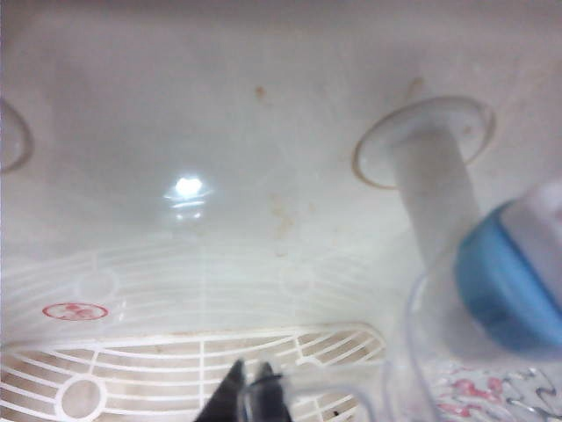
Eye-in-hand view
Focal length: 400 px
**Question:** Is point x=183, y=115 at less than 5 centimeters from the camera?
1: Yes
2: No
**Answer:** 2

**Question:** Is point x=226, y=18 at less than 20 centimeters from the camera?
1: No
2: Yes
**Answer:** 2

**Question:** Is point x=60, y=88 at less than 4 centimeters from the camera?
1: No
2: Yes
**Answer:** 1

**Question:** Is point x=354, y=201 at less than 5 centimeters from the camera?
1: No
2: Yes
**Answer:** 1

**Question:** Is point x=134, y=336 at less than 41 centimeters from the camera?
1: No
2: Yes
**Answer:** 2

**Question:** Is point x=193, y=371 at less than 10 centimeters from the camera?
1: Yes
2: No
**Answer:** 2

